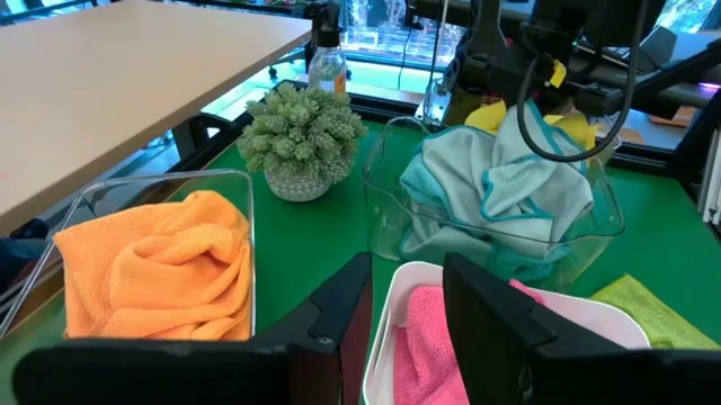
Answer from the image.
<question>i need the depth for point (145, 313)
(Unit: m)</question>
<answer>0.235 m.</answer>
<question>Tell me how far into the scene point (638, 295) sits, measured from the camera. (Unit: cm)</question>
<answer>39.3 cm.</answer>
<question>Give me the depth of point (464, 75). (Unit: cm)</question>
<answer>59.5 cm.</answer>
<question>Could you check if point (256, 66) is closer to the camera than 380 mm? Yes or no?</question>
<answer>No.</answer>
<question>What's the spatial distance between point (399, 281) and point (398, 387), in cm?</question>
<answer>8.9 cm.</answer>
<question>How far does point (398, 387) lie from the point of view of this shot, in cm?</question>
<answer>30.6 cm.</answer>
